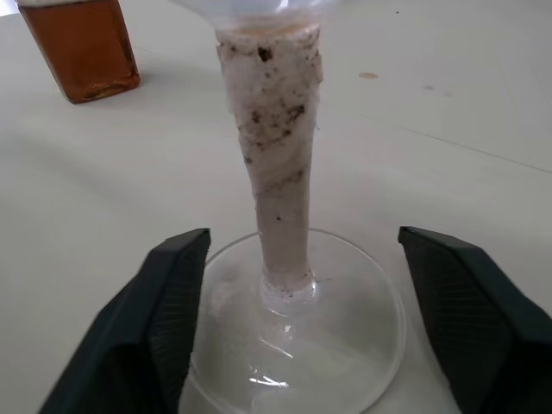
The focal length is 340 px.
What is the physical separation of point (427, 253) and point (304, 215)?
3.3 cm

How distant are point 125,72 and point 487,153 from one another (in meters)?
0.250

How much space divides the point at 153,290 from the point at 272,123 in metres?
0.040

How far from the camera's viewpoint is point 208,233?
10.0 centimetres

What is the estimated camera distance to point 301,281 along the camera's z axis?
11.3cm

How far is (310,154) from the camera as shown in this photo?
0.077 meters

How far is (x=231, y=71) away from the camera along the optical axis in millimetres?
62

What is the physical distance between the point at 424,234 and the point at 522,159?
12.7 cm

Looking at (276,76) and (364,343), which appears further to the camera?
(364,343)

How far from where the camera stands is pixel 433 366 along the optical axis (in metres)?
0.095

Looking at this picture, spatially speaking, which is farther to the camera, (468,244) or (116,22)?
(116,22)

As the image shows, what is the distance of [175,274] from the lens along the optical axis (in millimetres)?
71

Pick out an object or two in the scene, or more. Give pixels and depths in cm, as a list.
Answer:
- drink (82,48): 23.3 cm

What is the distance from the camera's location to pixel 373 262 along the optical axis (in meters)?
0.121

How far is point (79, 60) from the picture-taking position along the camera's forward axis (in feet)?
0.772

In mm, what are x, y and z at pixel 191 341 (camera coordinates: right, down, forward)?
(-20, 32, 82)

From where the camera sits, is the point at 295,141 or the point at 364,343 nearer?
the point at 295,141

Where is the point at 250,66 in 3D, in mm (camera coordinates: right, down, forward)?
(-4, -25, 60)
